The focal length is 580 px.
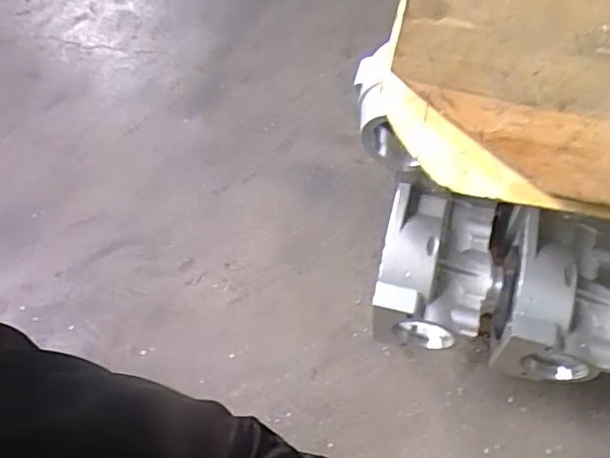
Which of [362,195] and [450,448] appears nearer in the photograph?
[450,448]

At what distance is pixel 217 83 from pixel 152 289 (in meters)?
0.468

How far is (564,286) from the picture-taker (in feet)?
2.147

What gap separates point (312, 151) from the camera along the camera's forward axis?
1161mm

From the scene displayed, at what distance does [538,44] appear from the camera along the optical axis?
57.7 centimetres

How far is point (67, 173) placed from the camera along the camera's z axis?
1194mm

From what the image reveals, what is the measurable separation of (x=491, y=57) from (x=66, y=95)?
1048mm

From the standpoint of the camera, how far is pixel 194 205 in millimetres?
1113

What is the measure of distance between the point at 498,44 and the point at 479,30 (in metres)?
0.031

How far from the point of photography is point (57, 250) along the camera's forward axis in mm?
1102

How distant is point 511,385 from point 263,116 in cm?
71.3

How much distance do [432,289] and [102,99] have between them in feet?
3.042

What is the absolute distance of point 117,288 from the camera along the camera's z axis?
3.469 feet

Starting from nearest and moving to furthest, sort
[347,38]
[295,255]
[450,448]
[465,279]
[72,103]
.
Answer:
[465,279], [450,448], [295,255], [347,38], [72,103]

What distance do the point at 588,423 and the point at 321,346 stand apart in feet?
1.404

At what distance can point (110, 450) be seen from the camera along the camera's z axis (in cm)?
28.6

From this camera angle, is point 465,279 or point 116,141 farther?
point 116,141

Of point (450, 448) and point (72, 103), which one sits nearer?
point (450, 448)

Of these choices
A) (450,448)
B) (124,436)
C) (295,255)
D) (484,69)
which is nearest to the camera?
(124,436)

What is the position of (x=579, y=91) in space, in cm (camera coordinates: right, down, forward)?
(26.8, -13.4, 55.1)

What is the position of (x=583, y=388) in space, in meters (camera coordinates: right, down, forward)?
(0.441, 0.252, 0.904)

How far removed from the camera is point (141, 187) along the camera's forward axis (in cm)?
115.4

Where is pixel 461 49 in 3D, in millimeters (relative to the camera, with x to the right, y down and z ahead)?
(162, -187, 593)
